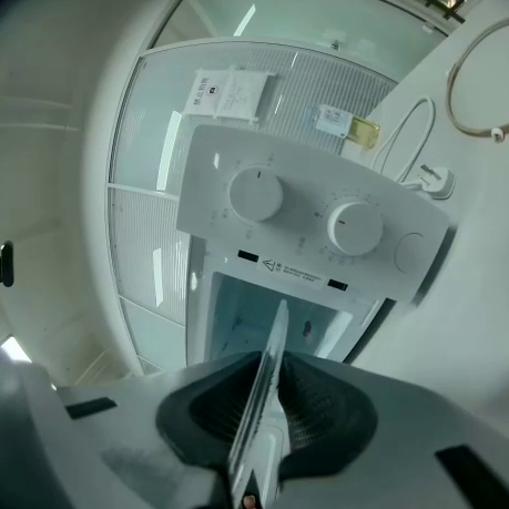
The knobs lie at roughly 11.5 centimetres from the camera.
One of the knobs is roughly 4.0 centimetres across.
